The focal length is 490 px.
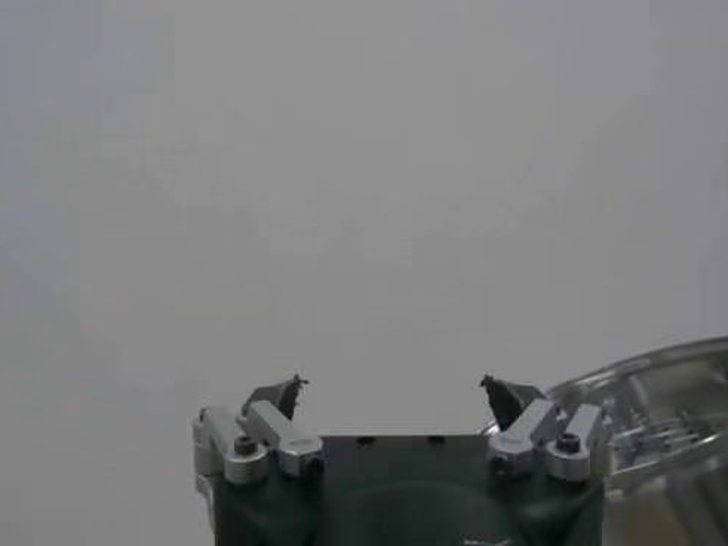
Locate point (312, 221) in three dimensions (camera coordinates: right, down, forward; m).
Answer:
(-0.079, -0.078, 0.750)

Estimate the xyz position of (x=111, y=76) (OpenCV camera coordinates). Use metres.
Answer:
(-0.375, -0.292, 0.725)

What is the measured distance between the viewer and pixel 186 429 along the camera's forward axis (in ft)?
2.282

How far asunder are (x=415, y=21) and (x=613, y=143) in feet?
1.330

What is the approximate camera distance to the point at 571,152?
2.745 feet

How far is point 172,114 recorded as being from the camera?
73.5 centimetres

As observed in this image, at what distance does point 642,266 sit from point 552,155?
244 mm

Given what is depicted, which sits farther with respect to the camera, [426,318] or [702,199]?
[702,199]

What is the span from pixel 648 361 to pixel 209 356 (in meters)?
0.562

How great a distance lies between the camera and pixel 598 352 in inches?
30.52

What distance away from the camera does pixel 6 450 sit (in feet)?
2.191

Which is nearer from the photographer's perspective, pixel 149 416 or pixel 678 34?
pixel 149 416

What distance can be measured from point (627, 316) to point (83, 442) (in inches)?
33.56

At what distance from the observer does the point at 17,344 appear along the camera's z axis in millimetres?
683

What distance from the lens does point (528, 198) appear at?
0.808 meters

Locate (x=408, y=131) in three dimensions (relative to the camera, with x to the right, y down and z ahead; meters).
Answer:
(0.072, -0.228, 0.787)

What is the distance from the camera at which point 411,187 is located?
77.8cm

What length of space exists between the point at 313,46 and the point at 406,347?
0.495m

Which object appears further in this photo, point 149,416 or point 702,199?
point 702,199

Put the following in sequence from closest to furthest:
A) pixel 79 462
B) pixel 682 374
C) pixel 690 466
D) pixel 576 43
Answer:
pixel 690 466, pixel 682 374, pixel 79 462, pixel 576 43

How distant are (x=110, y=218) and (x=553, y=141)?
72.1cm

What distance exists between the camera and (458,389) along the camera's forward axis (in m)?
0.738

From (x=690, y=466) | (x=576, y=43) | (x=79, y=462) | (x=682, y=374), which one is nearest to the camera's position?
(x=690, y=466)
